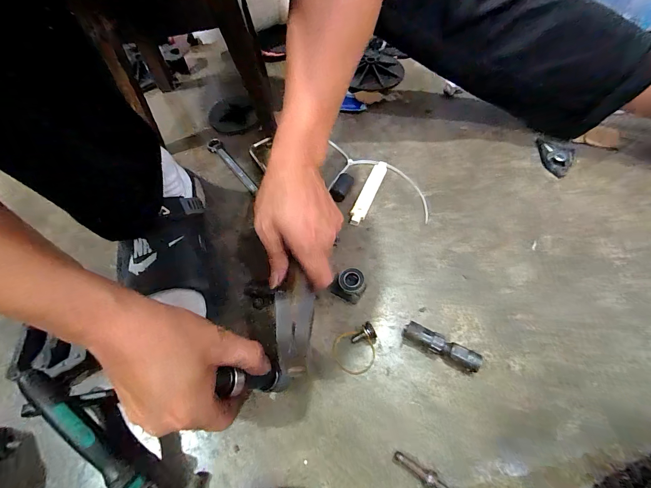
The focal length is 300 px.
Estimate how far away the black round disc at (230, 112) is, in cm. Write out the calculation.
Endpoints: (207, 119), (257, 119)
True span ≈ 9.2 cm
Apparent span = 257 - 207 = 50 px
Depth = focal length * true span / apparent span = 300 * 9.2 / 50 = 55.2 cm
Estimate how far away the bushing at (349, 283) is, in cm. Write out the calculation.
Endpoints: (358, 269), (340, 298)
True span ≈ 4.1 cm
Apparent span = sqrt((358 - 340)^2 + (298 - 269)^2) = 34 px
Depth = focal length * true span / apparent span = 300 * 4.1 / 34 = 36.2 cm
